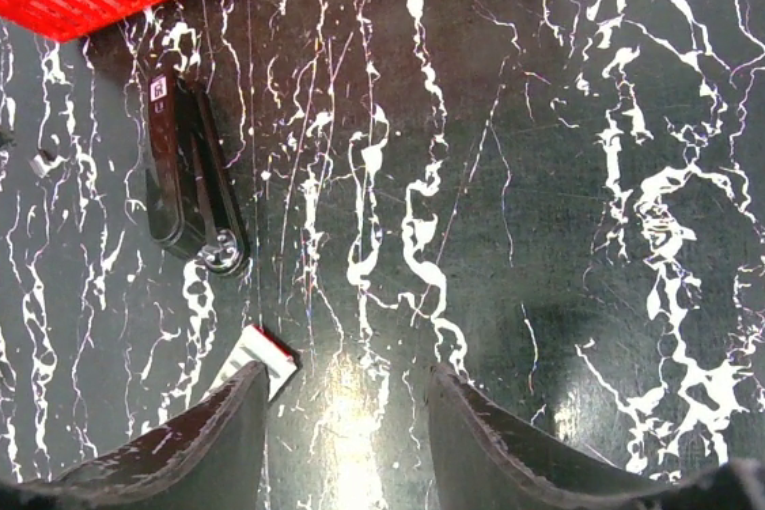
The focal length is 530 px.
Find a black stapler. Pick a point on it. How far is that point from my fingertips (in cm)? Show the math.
Where the fingertips would meet: at (348, 380), depth ≈ 14.9 cm
Black stapler: at (193, 215), depth ≈ 33.2 cm
Forward = object depth - fingertip depth = 33.2 - 14.9 = 18.3 cm
Right of the fingertips ≈ -9.9 cm
Down from the fingertips ≈ -7.8 cm
Straight-line distance = √(forward² + right² + down²) = √(18.3² + (-9.9)² + (-7.8)²) = 22.2 cm
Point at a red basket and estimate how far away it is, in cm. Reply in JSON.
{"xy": [60, 8], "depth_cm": 40.1}
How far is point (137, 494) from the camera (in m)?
0.06
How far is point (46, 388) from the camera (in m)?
0.44
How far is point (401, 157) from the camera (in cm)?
34.8
